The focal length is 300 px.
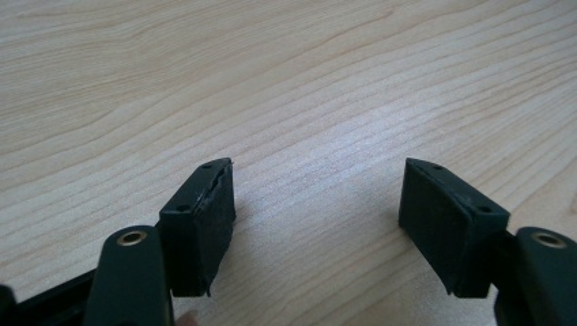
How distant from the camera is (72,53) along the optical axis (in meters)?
0.152

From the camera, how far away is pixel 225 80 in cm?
14.1

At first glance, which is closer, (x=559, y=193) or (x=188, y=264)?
(x=188, y=264)

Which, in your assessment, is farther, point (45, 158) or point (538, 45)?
point (538, 45)

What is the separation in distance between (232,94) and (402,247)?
9.6 centimetres

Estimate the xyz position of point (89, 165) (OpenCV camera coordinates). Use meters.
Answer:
(-0.080, 0.001, 0.118)

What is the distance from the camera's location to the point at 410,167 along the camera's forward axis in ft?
0.274

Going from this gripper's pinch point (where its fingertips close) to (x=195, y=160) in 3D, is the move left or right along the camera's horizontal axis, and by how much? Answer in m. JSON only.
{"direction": "left", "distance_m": 0.047}

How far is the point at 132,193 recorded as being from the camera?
112 millimetres

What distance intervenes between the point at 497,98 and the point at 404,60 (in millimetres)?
46

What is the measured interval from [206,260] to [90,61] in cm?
13.5

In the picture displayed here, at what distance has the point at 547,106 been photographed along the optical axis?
13.3 cm

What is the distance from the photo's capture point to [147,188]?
0.370 feet

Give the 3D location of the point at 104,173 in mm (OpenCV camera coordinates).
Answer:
(-73, 4, 116)

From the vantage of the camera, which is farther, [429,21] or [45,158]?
[429,21]

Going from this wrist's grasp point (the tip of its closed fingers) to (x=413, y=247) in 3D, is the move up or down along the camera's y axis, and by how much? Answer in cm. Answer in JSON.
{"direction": "down", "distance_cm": 2.2}

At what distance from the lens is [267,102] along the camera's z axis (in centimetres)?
13.4

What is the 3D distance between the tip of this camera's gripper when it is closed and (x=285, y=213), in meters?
0.017

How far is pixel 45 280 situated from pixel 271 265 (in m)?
0.074

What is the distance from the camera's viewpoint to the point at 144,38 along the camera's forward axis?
6.20 inches

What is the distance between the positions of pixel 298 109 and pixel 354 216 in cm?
5.4

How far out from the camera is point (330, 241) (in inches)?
4.04

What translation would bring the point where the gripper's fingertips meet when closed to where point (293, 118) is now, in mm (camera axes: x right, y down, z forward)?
(-8, -27, 16)

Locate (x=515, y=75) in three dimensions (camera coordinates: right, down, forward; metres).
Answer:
(0.111, -0.043, 0.143)

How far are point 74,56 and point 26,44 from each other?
0.030 metres

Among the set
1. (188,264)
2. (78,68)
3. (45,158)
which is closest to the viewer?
(188,264)

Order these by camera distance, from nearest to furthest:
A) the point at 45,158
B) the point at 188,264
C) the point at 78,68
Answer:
1. the point at 188,264
2. the point at 45,158
3. the point at 78,68
